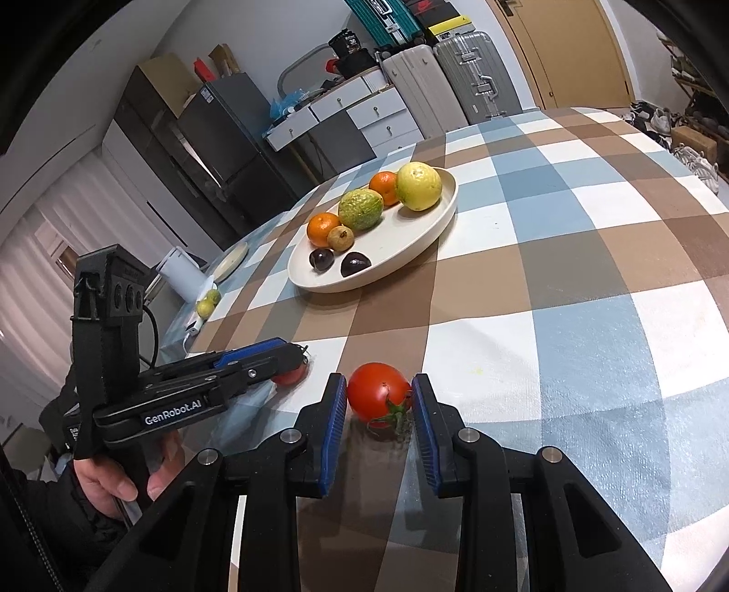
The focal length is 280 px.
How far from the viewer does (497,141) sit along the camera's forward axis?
12.66 inches

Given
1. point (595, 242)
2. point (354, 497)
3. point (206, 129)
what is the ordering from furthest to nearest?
point (206, 129)
point (595, 242)
point (354, 497)

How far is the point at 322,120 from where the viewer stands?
1471 millimetres

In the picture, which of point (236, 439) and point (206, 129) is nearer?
point (236, 439)

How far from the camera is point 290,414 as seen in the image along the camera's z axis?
0.19 meters

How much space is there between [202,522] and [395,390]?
0.09 meters

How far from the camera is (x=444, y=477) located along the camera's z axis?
0.06 m

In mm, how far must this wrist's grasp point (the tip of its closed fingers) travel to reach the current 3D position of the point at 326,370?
78

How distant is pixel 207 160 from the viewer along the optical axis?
5.824 ft

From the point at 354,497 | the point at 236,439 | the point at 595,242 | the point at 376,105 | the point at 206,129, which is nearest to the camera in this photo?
the point at 354,497

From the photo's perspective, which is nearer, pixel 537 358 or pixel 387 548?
pixel 387 548

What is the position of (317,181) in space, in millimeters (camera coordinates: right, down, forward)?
(-499, -1101, 2087)

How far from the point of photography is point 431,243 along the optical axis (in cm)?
21.2

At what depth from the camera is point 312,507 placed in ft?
0.43

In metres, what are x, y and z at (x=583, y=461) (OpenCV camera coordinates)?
(0.088, 0.062, 0.082)

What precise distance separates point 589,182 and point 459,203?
13.6 centimetres

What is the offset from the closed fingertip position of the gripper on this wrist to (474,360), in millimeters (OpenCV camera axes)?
(51, -12, 16)

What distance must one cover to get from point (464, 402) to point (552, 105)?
2397 mm

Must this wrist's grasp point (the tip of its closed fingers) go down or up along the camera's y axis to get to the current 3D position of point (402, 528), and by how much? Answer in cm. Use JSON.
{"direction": "down", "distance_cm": 6.3}

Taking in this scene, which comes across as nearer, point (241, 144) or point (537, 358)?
point (537, 358)

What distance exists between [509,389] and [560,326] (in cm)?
4.6

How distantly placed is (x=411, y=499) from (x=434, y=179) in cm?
25.7

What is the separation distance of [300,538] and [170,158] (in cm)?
308.1

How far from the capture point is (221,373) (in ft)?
0.46

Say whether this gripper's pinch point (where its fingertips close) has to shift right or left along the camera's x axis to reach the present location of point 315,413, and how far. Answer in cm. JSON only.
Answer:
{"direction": "left", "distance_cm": 2.2}

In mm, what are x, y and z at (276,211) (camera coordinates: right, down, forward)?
(-851, -870, 2125)

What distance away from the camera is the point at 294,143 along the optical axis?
6.014ft
